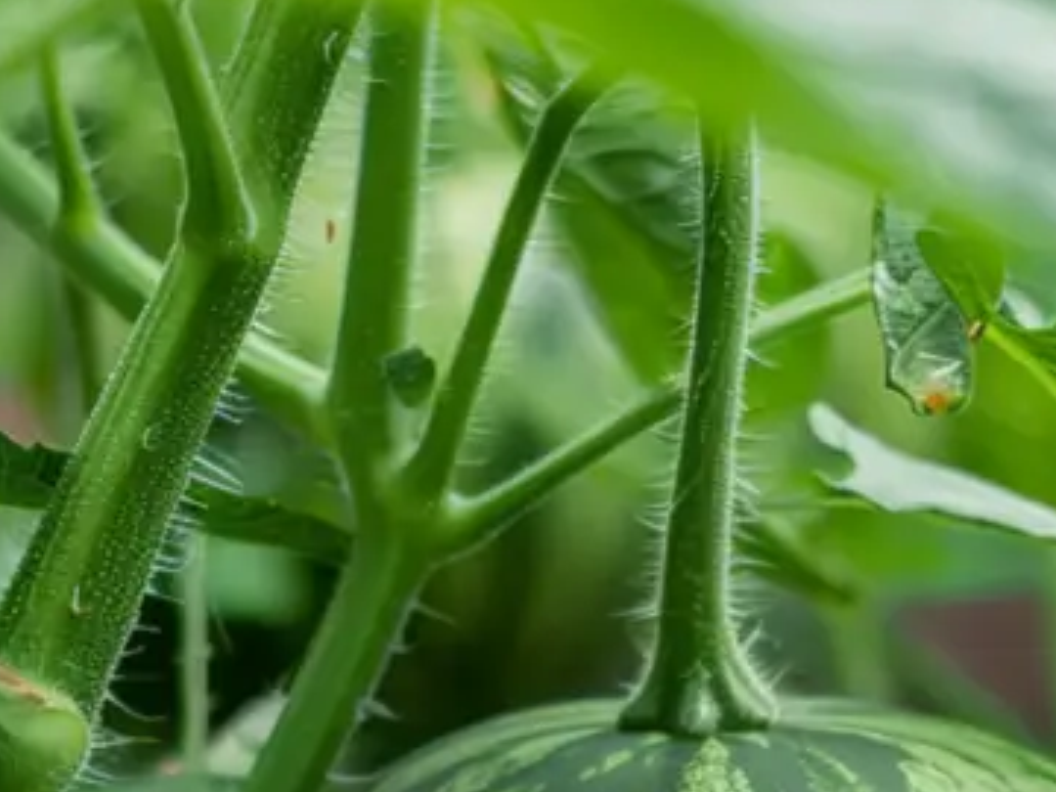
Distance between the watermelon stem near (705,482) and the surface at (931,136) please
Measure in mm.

Close to 295 mm.

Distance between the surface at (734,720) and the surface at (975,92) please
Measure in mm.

Close to 317 mm.

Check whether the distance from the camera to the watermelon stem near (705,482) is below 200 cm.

yes

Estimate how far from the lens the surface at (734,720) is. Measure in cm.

84.4 cm.

